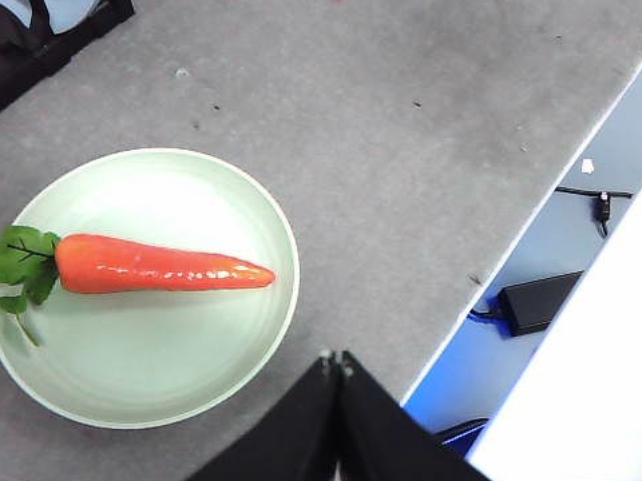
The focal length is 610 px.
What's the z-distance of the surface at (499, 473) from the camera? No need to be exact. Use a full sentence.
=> Looking through the camera, the surface at (499, 473) is about 37 cm away.
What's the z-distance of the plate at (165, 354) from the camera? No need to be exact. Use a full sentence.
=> Looking through the camera, the plate at (165, 354) is about 41 cm away.
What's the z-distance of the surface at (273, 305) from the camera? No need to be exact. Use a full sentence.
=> Looking through the camera, the surface at (273, 305) is about 42 cm away.
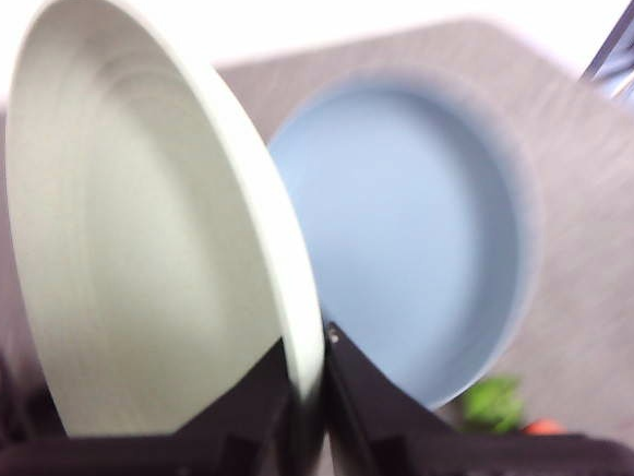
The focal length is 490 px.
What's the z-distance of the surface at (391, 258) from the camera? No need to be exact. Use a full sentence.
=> Looking through the camera, the surface at (391, 258) is about 32 cm away.
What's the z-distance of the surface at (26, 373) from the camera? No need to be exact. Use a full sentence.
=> Looking through the camera, the surface at (26, 373) is about 33 cm away.
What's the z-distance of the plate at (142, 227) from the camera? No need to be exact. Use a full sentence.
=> Looking through the camera, the plate at (142, 227) is about 19 cm away.
